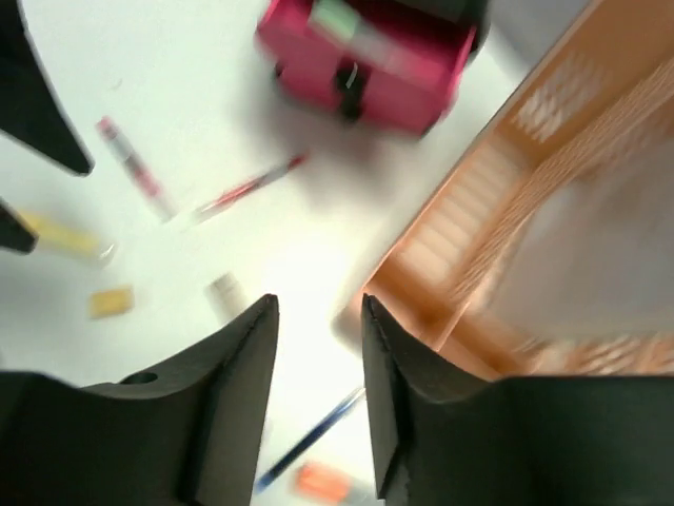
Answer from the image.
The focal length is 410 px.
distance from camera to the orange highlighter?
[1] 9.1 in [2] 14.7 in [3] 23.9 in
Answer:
2
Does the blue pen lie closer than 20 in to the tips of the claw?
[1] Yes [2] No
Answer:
1
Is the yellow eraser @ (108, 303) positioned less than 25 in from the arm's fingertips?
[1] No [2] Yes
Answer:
2
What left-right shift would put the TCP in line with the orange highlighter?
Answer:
Left: 0.4 in
